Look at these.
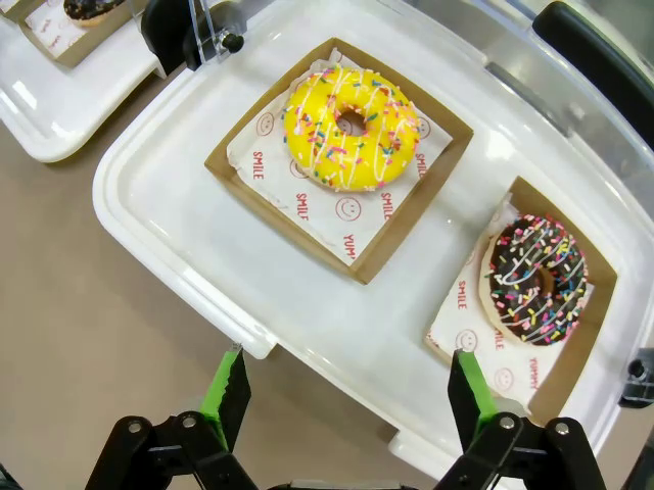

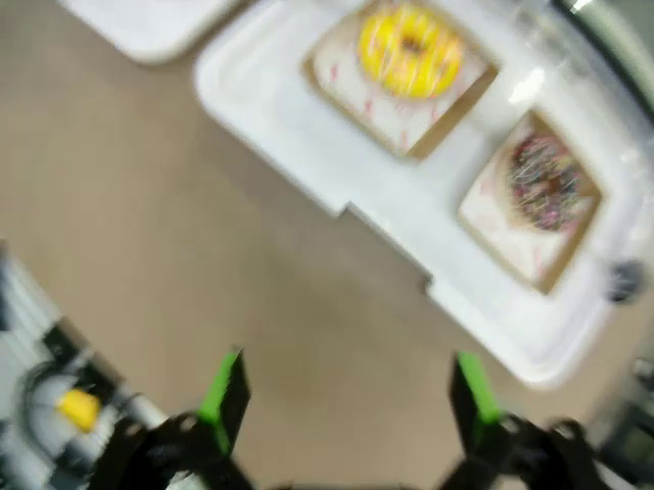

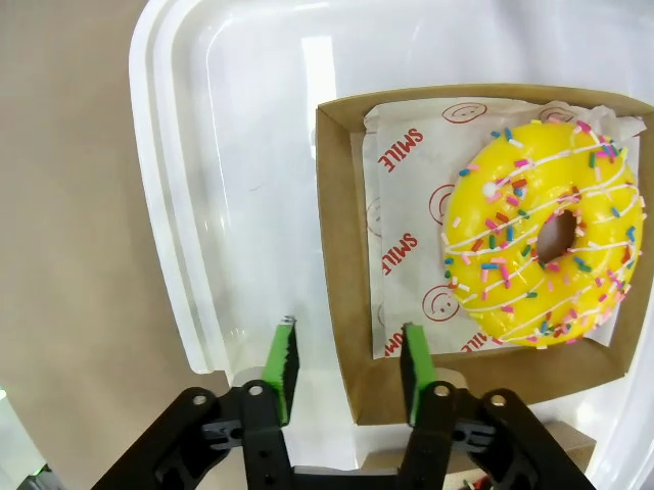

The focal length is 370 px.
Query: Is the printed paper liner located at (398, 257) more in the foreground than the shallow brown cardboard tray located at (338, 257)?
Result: no
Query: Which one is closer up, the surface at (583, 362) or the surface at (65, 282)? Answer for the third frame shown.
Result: the surface at (583, 362)
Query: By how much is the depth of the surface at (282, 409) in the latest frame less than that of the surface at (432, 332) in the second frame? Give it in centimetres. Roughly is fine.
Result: 23 centimetres
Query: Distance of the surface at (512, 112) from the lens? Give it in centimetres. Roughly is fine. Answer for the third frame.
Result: 13 centimetres
